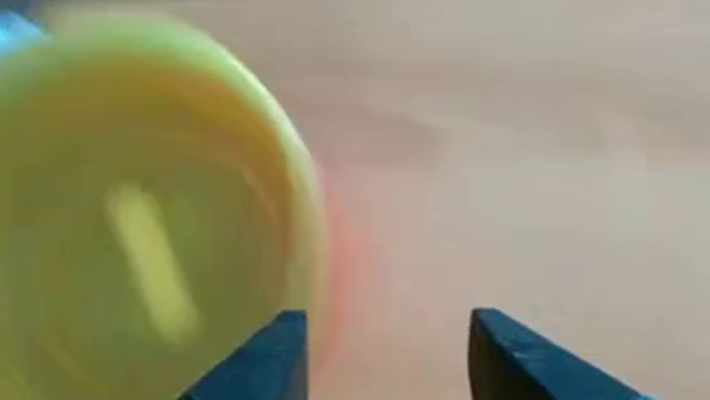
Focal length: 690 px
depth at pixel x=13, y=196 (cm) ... 20
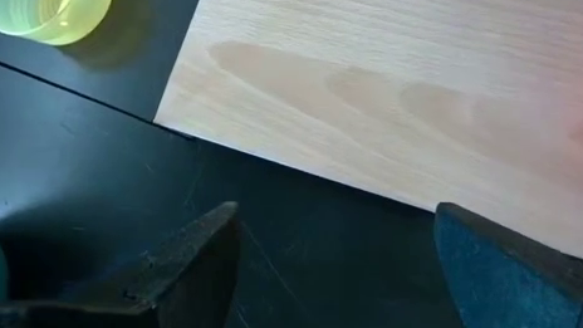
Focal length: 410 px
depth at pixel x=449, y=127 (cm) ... 23
